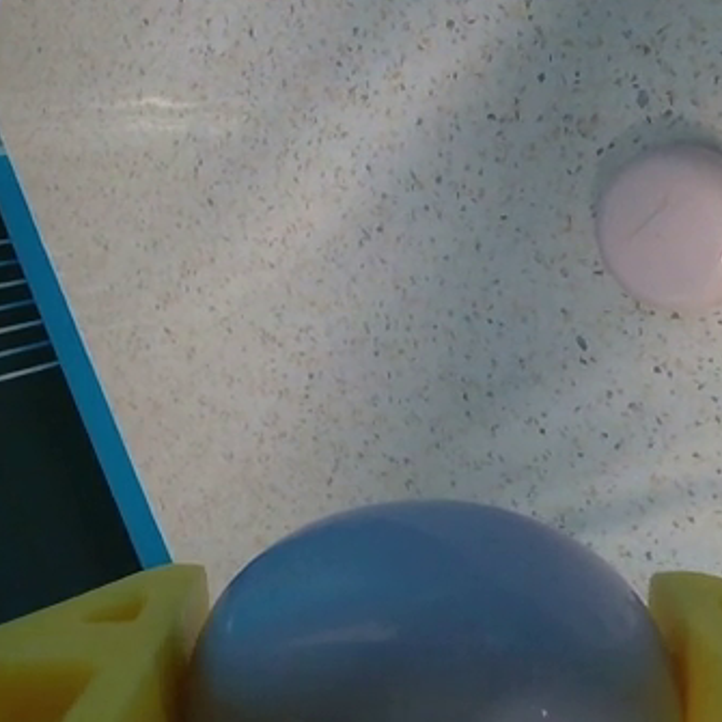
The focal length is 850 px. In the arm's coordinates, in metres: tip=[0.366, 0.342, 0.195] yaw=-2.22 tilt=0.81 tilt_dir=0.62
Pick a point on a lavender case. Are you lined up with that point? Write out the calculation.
Lavender case: pixel (432, 662)
Spot straight below the gripper: (435, 617)
Offset right in the image ≈ 0.014 m
Offset up in the image ≈ 0.008 m, ignoring height (the point only appears below the landing spot because of the viewpoint)
Image right, in the arm's axes = (cos(yaw), sin(yaw)) = (cos(-2.22), sin(-2.22)) = (-0.605, -0.797)
Image up, in the arm's axes = (-sin(yaw), cos(yaw)) = (0.797, -0.605)
Move = offset right × image right + offset up × image up = 0.014 × (-0.605, -0.797) + 0.008 × (0.797, -0.605) = (-0.002, -0.016) m
New position = tip + move = (0.366, 0.342) + (-0.002, -0.016) = (0.364, 0.326) m
Distance to move = √((-0.002)² + (-0.016)²) = 0.016 m
Lined up (within 0.02 m)? 0.016 < 0.02, so yes
